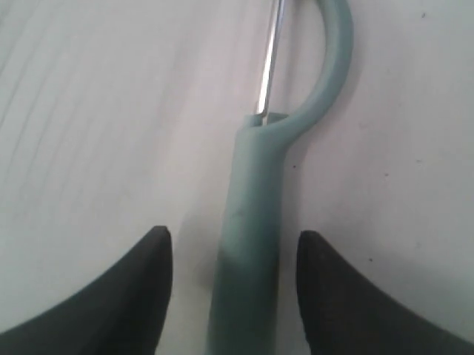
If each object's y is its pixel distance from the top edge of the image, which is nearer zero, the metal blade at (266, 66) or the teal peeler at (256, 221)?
The metal blade.
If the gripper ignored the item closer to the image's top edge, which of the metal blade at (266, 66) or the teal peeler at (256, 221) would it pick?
The teal peeler.
